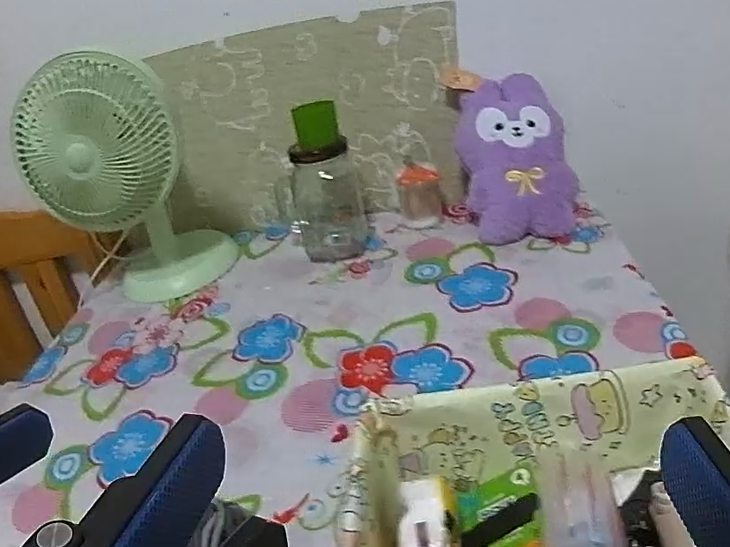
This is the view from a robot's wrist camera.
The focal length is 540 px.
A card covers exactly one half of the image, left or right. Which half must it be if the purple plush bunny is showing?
Left
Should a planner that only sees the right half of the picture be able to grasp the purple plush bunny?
Yes
